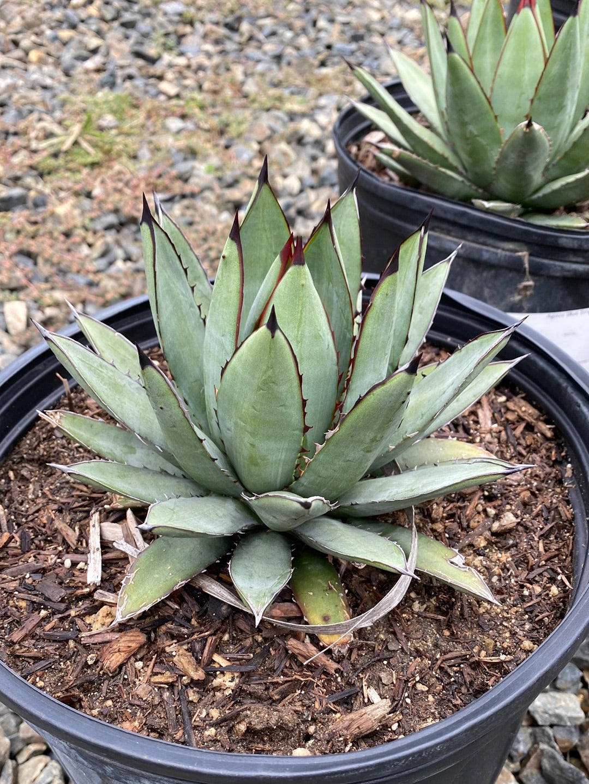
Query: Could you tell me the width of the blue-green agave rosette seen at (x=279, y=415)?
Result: 234 millimetres
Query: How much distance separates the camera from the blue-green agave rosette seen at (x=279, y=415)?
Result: 495 millimetres
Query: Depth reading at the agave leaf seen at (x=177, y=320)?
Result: 556 millimetres
